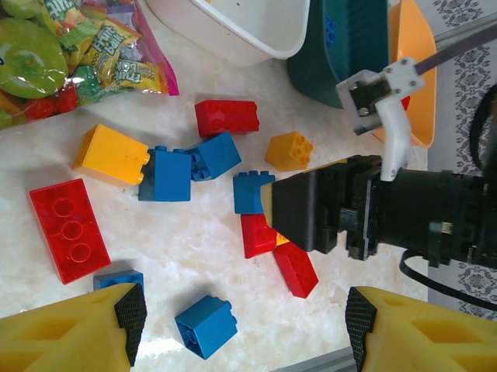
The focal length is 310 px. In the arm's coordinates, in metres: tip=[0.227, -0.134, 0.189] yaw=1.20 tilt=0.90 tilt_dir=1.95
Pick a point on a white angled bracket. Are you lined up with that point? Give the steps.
White angled bracket: pixel (396, 133)
Where the gripper would land, going straight down: (91, 256)
Offset right in the image: about 0.136 m
Offset up in the image: about 0.081 m
Image right, in the arm's axes = (cos(yaw), sin(yaw)) = (cos(1.20), sin(1.20)) = (0.362, 0.932)
Image up, in the arm's axes = (-sin(yaw), cos(yaw)) = (-0.932, 0.362)
Move = offset right * image right + offset up * image up = 0.136 * (0.362, 0.932) + 0.081 * (-0.932, 0.362) = (-0.026, 0.156) m
New position = tip + move = (0.227, -0.134) + (-0.026, 0.156) = (0.201, 0.022) m
Length of the move = sqrt((-0.026)^2 + 0.156^2) = 0.158 m
Lined up (within 0.02 m)? 0.158 >= 0.02, so no
